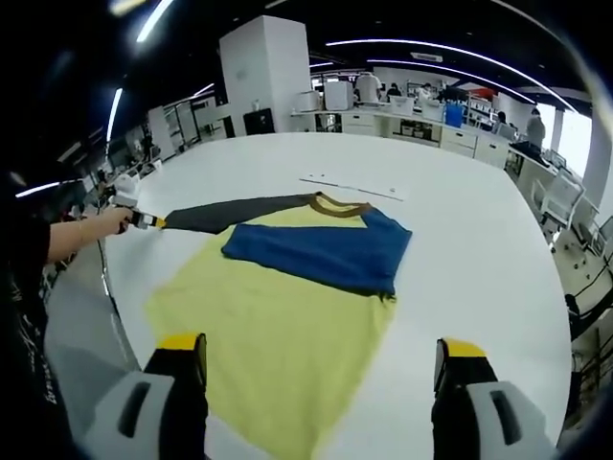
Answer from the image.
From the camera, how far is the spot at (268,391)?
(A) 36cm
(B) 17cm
(B) 17cm
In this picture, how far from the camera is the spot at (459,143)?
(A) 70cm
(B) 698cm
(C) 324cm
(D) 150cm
(D) 150cm
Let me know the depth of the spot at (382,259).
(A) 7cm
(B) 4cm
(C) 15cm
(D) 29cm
(D) 29cm
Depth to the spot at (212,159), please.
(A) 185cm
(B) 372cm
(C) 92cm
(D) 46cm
(C) 92cm
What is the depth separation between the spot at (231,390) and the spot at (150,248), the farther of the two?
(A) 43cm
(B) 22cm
(B) 22cm
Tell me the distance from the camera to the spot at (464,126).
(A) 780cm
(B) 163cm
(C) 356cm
(B) 163cm
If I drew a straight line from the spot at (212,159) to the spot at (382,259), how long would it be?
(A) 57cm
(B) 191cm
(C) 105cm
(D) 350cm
(C) 105cm
